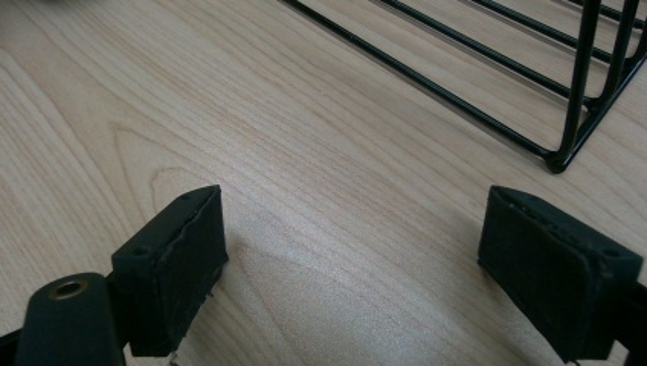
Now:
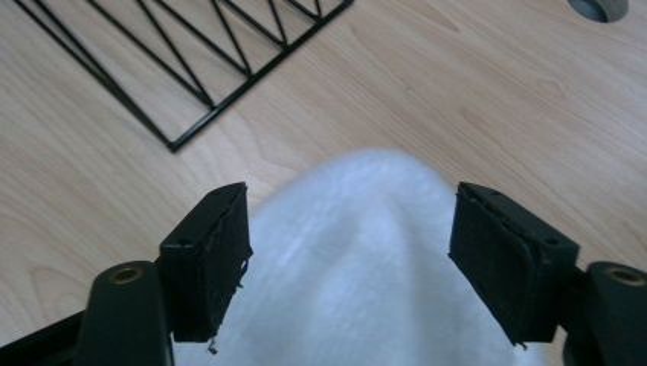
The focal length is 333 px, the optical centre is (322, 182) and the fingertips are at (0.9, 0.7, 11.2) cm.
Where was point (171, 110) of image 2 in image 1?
[521, 112]
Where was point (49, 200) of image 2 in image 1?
[379, 247]
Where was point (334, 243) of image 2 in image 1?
out of view
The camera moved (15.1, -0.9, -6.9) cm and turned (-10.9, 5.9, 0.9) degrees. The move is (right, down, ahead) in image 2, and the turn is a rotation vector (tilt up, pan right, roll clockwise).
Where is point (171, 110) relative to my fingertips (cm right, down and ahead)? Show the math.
Same point in image 1: (521, 112)
Lens distortion: small
Corrected for the turn = (521, 112) rotated by (10.9, -5.9, -0.9) degrees = (485, 45)
Shift in x = 485 - 171 = 314 px
Pixels from centre = 485 - 322 = 163 px
Depth = (focal length * move right - pixels from centre * move ahead) / shift = (333 * 15.1 - 163 * (-6.9)) / 314 = (5028.3 - (-1124.7)) / 314 = 6153 / 314 = 19.6 cm
Right of the camera = (x - centre x) * depth / focal length = (171 - 322) * 19.6 / 333 = -8.9 cm
Down from the camera = (y - centre y) * depth / focal length = (110 - 182) * 19.6 / 333 = -4.2 cm
Offset = (right, down, depth) - fingertips = (-8.9, -4.2, 19.6) - (0.9, 0.7, 11.2) = (-9.8, -4.9, 8.4) cm
Is that point where the fingertips would close? no
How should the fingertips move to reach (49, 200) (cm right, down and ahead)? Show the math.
Same point in image 1: (379, 247)
Lens distortion: small
Corrected for the turn = (379, 247) rotated by (10.9, -5.9, -0.9) degrees = (344, 182)
Shift in x = 344 - 49 = 295 px
Pixels from centre = 344 - 322 = 22 px
Depth = (focal length * move right - pixels from centre * move ahead) / shift = (333 * 15.1 - 22 * (-6.9)) / 295 = (5028.3 - (-151.8)) / 295 = 5180.1 / 295 = 17.6 cm
Right of the camera ≈ -14.6 cm
Down from the camera ≈ 1.0 cm
Offset = (right, down, depth) - fingertips = (-14.6, 1.0, 17.6) - (0.9, 0.7, 11.2) = (-15.5, 0.3, 6.4) cm
Is that point where the fingertips would close? no
